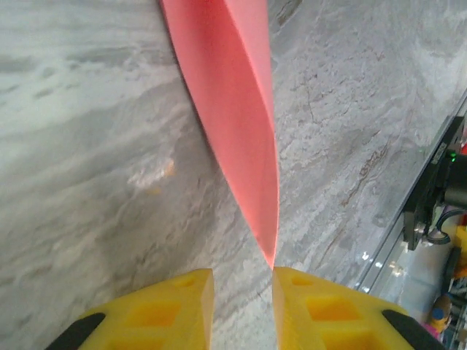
To center the pink paper sheet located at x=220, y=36 on the tool axis, the gripper moves one centimetre to the left and seven centimetres up.
From the viewpoint of this photo, the pink paper sheet is eight centimetres away.
